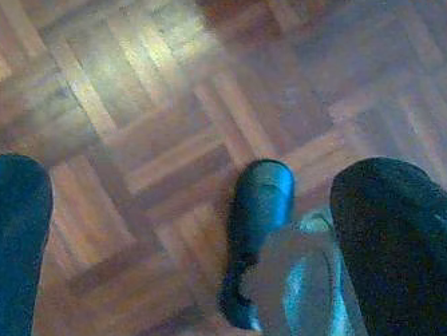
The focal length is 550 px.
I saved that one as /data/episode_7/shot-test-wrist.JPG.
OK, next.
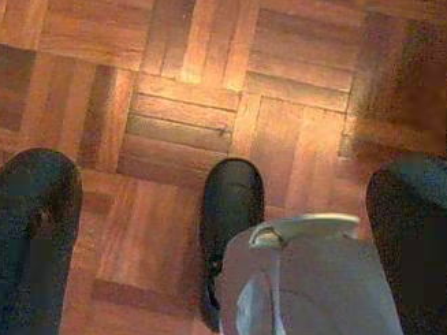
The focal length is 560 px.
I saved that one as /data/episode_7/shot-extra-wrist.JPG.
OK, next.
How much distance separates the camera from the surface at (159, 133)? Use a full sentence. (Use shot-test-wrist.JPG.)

From the lens, the surface at (159, 133) is about 0.635 m away.

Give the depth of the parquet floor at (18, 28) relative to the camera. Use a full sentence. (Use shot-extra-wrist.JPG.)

The camera sees the parquet floor at (18, 28) at a depth of 0.637 m.

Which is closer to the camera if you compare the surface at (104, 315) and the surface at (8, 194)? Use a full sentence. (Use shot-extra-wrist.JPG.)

Of the surface at (104, 315) and the surface at (8, 194), the shallower in depth is the surface at (8, 194).

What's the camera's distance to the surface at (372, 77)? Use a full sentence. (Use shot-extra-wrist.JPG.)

Measured from the camera, the surface at (372, 77) is 0.655 m away.

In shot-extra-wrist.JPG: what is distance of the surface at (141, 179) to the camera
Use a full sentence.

From where the picture was taken, the surface at (141, 179) is about 0.648 m away.

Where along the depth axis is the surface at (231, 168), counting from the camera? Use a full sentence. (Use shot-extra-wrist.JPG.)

The surface at (231, 168) is at a depth of 0.633 m.

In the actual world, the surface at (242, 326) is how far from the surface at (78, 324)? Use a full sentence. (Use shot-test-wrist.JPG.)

The estimated distance from the surface at (78, 324) to the surface at (242, 326) is 0.198 m.

